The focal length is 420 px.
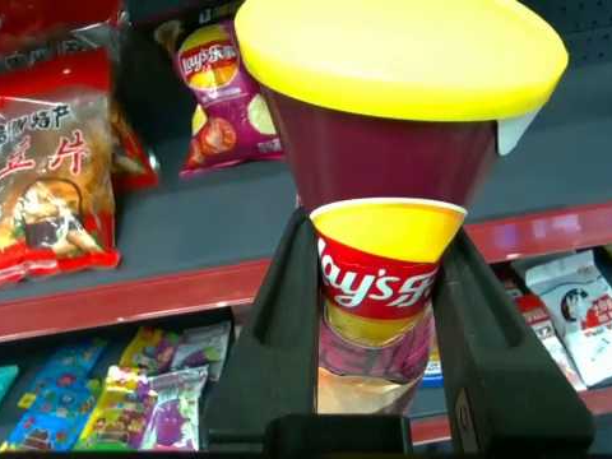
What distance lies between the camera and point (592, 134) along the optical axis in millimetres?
444

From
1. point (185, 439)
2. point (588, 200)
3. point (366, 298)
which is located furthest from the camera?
point (185, 439)

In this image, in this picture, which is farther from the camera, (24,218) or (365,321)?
(24,218)

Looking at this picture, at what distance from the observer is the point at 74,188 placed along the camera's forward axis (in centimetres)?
44.8

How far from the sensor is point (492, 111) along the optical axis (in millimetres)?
62

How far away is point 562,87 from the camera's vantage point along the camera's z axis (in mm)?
539

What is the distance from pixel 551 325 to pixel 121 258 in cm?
66.9

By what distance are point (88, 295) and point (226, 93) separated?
266 millimetres

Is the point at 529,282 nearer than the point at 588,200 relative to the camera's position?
No

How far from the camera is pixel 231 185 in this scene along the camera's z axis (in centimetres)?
51.4

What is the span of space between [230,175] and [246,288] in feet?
0.61

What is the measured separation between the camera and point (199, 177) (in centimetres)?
54.6

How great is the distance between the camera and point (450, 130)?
6.4 cm

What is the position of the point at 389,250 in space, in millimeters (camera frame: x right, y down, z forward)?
(18, 5, 84)

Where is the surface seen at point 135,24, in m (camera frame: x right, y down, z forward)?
(-0.217, -0.264, 0.555)

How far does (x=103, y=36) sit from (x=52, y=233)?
10.39 inches

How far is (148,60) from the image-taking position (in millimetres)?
581

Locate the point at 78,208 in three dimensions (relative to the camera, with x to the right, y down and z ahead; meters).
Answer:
(-0.230, -0.021, 0.442)

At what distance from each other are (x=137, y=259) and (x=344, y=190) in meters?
0.40

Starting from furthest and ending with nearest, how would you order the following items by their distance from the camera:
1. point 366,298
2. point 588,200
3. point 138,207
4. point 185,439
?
1. point 185,439
2. point 138,207
3. point 588,200
4. point 366,298

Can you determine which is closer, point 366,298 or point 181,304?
point 366,298

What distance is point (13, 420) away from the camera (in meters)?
0.81
